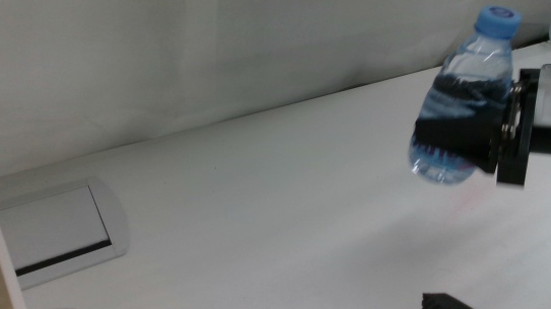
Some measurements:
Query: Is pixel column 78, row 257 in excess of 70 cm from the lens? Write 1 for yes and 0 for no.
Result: 0
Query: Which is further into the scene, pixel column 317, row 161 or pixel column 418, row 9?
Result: It would be pixel column 418, row 9.
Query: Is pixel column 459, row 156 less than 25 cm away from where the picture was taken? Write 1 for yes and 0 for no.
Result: 0
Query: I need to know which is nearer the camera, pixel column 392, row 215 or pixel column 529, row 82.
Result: Pretty sure it's pixel column 529, row 82.
